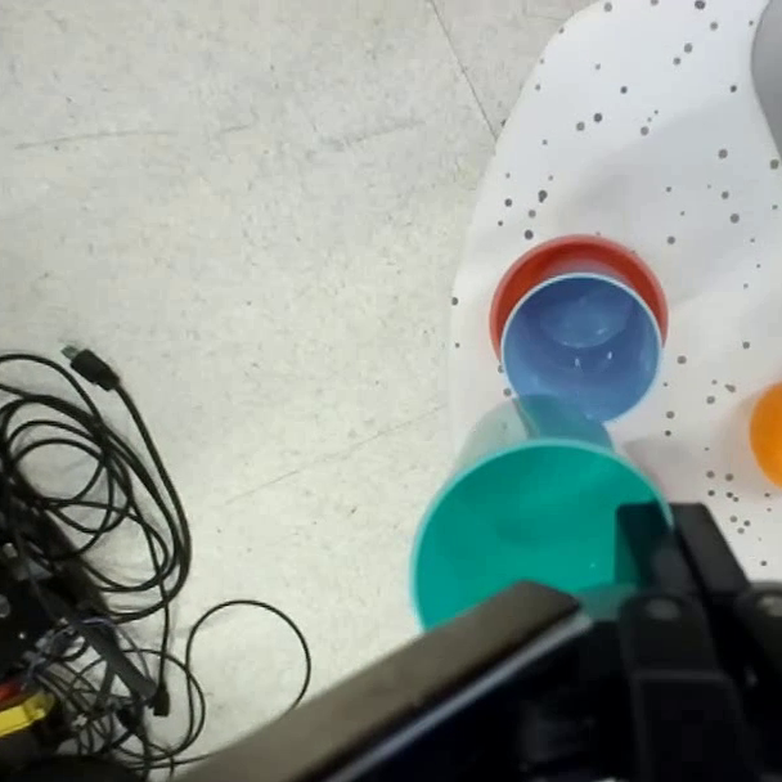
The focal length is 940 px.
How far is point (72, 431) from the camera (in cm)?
102.3
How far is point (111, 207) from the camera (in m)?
0.93
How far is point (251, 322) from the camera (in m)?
0.96
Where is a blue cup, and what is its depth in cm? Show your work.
Position in the image: (583, 329)
Endpoints: (508, 317), (658, 367)
Size in the image = sqrt((658 - 508)^2 + (367 - 317)^2) = 158 px
True size ≈ 4.9 cm
Distance = focal length * true size / size in the image = 940 * 4.9 / 158 = 29.2 cm
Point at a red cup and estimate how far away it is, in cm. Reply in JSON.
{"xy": [576, 252], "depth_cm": 30.1}
